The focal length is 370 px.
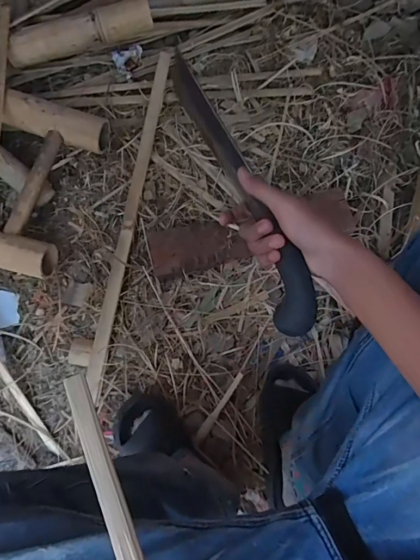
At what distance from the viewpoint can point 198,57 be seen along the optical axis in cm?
106.7

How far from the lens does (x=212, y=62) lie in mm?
1064

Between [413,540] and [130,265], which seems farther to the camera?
[130,265]

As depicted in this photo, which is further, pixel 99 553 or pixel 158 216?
pixel 158 216

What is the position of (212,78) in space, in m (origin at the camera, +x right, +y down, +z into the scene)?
(0.007, -0.557, 1.023)

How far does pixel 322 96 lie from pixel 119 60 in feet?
1.854

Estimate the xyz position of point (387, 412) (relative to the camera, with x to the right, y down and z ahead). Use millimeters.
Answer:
(197, 148, 411)

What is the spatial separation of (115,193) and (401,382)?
0.777 meters

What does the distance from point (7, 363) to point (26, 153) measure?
547 mm

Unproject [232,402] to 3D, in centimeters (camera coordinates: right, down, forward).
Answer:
(4.9, 26.5, 80.1)

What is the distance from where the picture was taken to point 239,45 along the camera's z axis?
1.078 m

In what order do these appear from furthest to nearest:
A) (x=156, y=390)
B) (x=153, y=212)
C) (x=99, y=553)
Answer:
1. (x=153, y=212)
2. (x=156, y=390)
3. (x=99, y=553)

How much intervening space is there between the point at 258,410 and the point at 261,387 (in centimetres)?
5.1

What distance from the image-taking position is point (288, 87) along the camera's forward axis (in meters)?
1.009

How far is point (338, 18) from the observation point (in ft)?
3.638

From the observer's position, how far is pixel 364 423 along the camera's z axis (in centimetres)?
42.3

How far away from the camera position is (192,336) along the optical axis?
847 millimetres

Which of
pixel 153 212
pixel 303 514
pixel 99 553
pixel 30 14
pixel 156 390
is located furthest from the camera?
pixel 30 14

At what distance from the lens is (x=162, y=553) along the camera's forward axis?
34.4 cm

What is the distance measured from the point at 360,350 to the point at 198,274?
454 millimetres

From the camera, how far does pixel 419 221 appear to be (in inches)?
30.68

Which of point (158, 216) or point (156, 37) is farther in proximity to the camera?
point (156, 37)

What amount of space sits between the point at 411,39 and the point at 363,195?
531 mm
